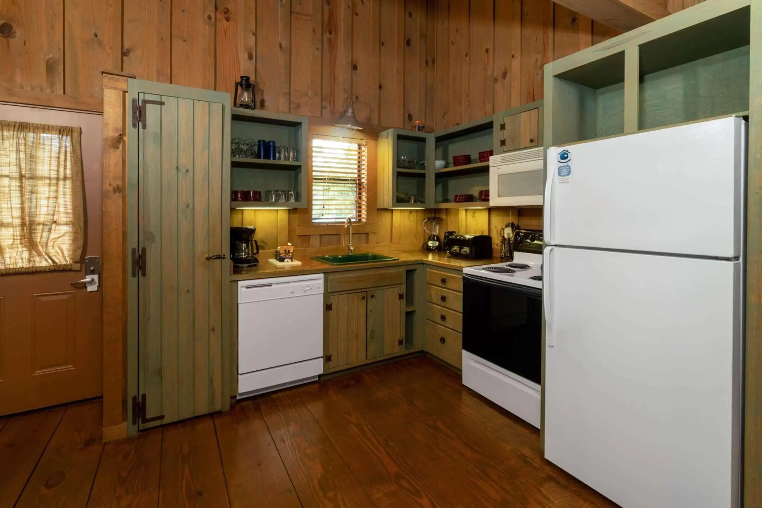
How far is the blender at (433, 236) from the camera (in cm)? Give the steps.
Opposite edges: (433, 216), (432, 251)
True size ≈ 38.5 cm
Size in the image = √((433 − 432)² + (251 − 216)²) = 35 px
Focal length ≈ 400 px
Distance = focal length × true size / size in the image = 400 × 38.5 / 35 = 440.0 cm
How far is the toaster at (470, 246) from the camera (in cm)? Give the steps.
Opposite edges: (449, 246), (492, 247)
True size ≈ 37.9 cm
Size in the image = √((492 − 449)² + (247 − 246)²) = 43 px
Distance = focal length × true size / size in the image = 400 × 37.9 / 43 = 352.6 cm
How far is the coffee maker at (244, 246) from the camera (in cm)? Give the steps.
Opposite edges: (244, 226), (244, 267)
True size ≈ 31.7 cm
Size in the image = 267 − 226 = 41 px
Distance = focal length × true size / size in the image = 400 × 31.7 / 41 = 309.3 cm
